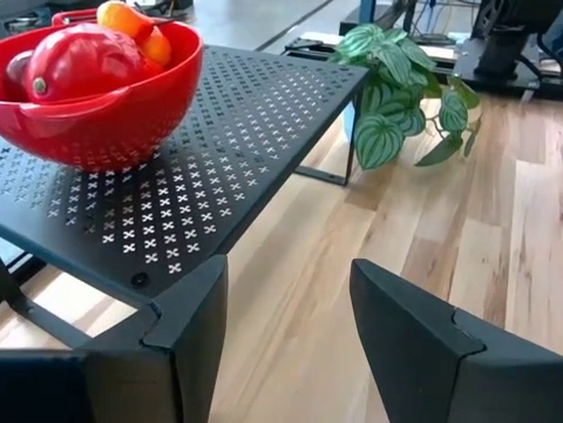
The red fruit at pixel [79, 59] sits 18.8 cm from the camera.
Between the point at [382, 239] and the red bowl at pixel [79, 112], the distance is 31.0 cm.
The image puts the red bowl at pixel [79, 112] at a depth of 17.7 cm.
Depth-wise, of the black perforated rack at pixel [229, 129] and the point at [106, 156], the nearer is the point at [106, 156].
